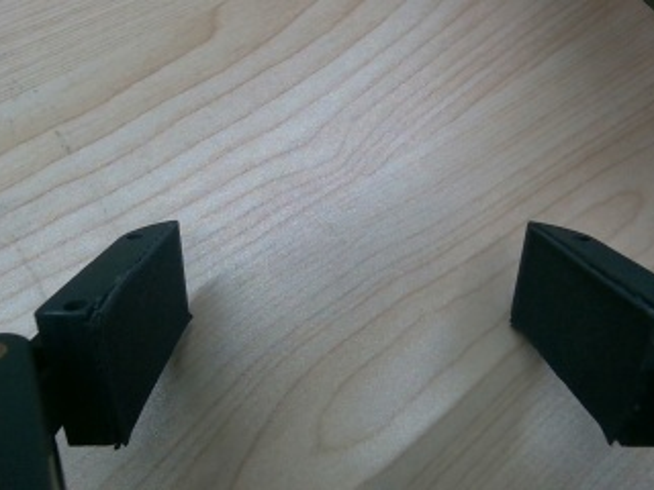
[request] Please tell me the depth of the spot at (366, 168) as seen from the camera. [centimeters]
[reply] 12.0
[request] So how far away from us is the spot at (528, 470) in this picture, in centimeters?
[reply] 8.9
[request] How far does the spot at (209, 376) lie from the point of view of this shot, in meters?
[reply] 0.094
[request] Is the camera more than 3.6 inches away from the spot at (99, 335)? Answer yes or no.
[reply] No
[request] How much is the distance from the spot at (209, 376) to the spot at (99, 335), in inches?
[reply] 1.4
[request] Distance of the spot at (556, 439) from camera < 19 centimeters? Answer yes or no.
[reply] Yes
